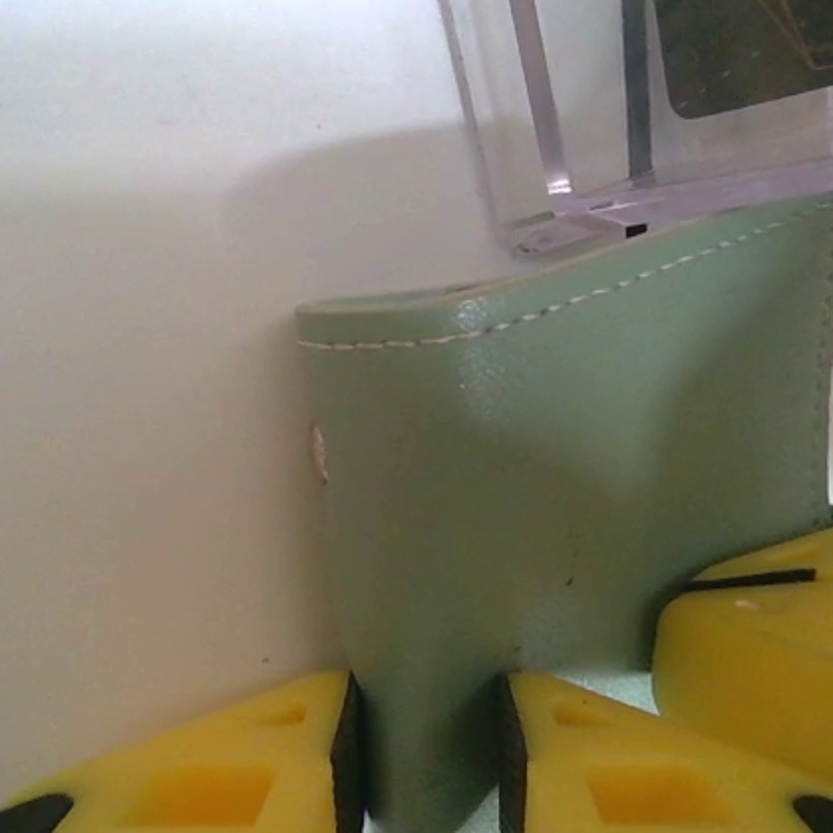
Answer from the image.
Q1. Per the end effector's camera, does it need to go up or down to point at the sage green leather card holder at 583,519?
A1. up

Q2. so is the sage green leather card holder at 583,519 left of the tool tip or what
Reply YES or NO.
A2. NO.

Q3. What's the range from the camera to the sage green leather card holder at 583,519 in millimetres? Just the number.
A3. 87

